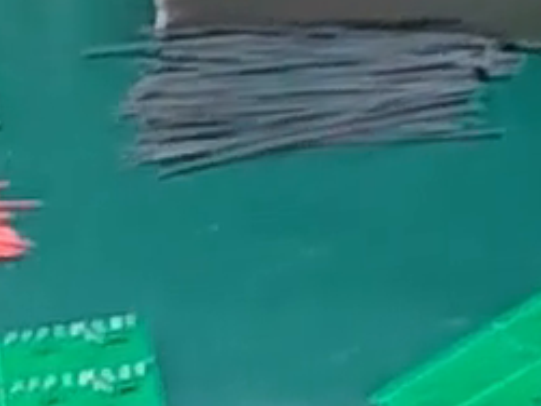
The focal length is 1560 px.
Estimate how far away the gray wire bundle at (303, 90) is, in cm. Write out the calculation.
Endpoints: (119, 106), (524, 59)
Physical size: about 14.4 cm
Size in pixels = sqrt((524 - 119)^2 + (106 - 59)^2) = 408 px
Distance = focal length * physical size / size in pixels = 1560 * 14.4 / 408 = 55.1 cm
